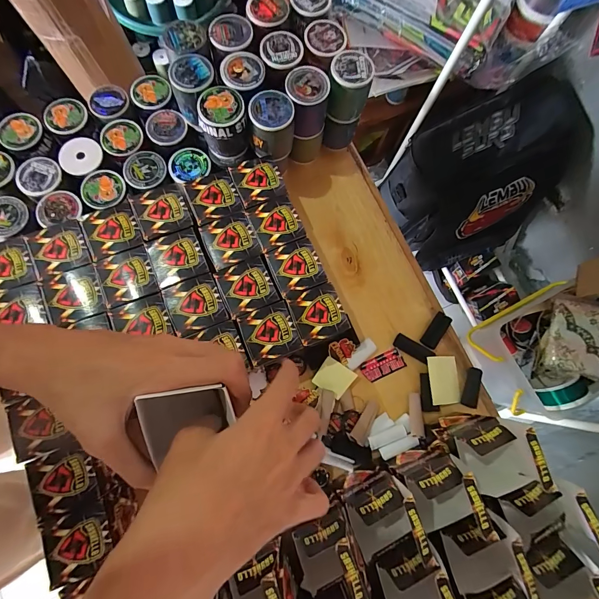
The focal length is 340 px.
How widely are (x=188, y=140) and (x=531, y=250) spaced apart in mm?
1262

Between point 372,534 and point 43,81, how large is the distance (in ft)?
4.706

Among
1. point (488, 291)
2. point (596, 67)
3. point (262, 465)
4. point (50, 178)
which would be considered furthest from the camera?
point (488, 291)

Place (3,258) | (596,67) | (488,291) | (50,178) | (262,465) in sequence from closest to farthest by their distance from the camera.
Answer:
(262,465) → (3,258) → (50,178) → (596,67) → (488,291)

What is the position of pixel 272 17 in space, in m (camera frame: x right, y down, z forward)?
(-0.034, -0.356, 0.429)

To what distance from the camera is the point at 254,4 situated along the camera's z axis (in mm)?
428

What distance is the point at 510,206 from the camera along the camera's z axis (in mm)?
980

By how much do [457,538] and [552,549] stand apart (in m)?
0.104

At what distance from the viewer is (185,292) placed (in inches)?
15.50

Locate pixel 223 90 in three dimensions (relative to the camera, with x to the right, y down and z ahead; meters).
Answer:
(-0.091, -0.249, 0.403)

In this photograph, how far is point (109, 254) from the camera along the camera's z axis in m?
0.399

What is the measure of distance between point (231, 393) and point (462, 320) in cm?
123.5

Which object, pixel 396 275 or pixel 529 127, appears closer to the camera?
pixel 396 275

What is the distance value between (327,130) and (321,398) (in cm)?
38.5

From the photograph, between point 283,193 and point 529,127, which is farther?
point 529,127

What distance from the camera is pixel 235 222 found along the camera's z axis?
41.6 cm

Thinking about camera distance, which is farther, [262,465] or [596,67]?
[596,67]

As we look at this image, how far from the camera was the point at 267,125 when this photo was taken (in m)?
0.400

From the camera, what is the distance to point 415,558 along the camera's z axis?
34.2 centimetres

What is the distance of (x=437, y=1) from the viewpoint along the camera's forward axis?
0.779 metres

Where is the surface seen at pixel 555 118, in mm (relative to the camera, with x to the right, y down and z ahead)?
(670, -475, 888)

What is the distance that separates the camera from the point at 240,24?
0.424m

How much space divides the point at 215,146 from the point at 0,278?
0.974 ft
